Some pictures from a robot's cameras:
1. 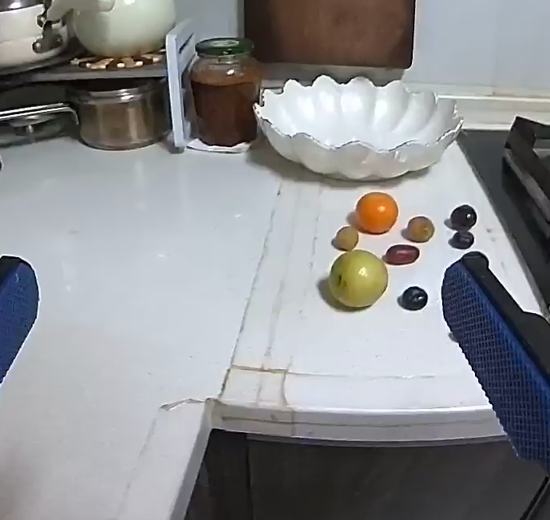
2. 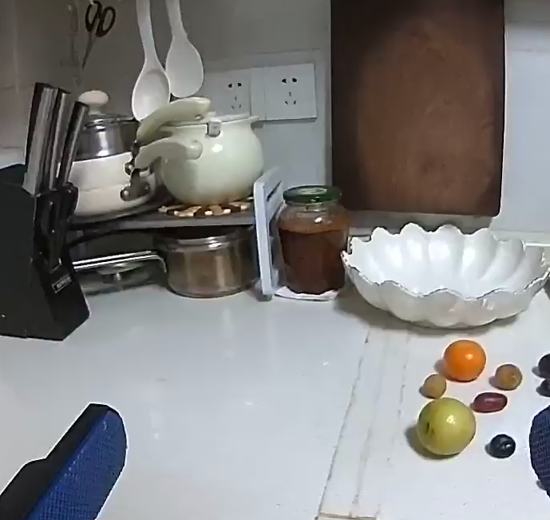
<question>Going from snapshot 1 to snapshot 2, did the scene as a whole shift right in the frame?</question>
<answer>Yes</answer>
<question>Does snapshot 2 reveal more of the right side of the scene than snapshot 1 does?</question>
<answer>No</answer>
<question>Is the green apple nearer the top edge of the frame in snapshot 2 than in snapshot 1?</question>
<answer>No</answer>
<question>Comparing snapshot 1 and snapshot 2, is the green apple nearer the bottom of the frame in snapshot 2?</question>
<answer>Yes</answer>
